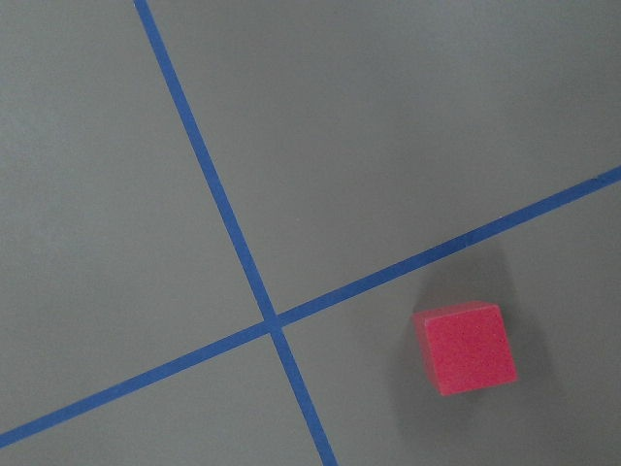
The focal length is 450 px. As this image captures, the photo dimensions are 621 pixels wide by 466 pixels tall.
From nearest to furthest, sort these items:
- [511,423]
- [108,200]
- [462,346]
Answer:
[462,346] < [511,423] < [108,200]

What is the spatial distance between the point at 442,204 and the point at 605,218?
0.122 metres

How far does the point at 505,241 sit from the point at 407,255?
7.5 cm

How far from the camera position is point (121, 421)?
35.2 centimetres

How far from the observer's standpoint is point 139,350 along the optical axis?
0.355 m

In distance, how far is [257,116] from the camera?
1.189 ft

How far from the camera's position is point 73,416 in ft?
1.166

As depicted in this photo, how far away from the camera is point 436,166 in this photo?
1.149 ft

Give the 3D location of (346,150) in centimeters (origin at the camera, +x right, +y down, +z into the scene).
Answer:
(2.9, -6.6, 35.6)

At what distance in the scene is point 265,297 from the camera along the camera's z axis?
0.352 meters

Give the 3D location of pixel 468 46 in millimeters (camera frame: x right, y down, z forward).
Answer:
(124, -149, 355)

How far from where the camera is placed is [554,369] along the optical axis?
33.4 cm

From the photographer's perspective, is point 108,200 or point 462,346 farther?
point 108,200

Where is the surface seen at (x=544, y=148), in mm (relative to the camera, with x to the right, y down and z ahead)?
(180, -67, 346)

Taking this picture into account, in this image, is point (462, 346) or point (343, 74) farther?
point (343, 74)

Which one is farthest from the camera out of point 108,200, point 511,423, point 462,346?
point 108,200

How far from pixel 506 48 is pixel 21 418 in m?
0.484

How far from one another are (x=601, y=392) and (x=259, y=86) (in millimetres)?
349

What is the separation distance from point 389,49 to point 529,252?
192 mm

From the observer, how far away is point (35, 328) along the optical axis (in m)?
0.362

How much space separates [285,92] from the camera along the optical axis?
0.362 metres

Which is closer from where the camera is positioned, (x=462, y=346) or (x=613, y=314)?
(x=462, y=346)

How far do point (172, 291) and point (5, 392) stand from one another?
159 millimetres
